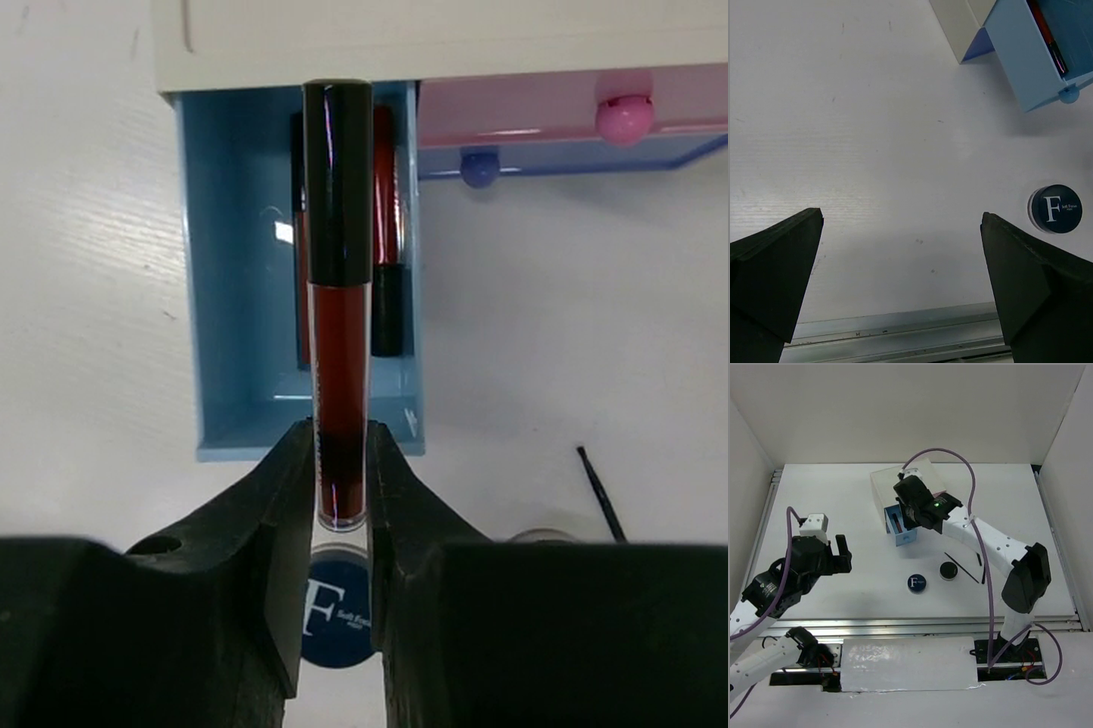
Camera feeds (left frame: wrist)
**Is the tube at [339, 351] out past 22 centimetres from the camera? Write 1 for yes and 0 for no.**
0

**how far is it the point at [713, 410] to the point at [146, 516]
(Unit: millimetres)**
336 millimetres

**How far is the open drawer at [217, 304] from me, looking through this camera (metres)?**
0.209 metres

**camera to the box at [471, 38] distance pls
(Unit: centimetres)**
17.3 centimetres

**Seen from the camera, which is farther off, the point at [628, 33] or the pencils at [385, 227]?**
the pencils at [385, 227]

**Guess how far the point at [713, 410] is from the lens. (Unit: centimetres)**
33.8 centimetres

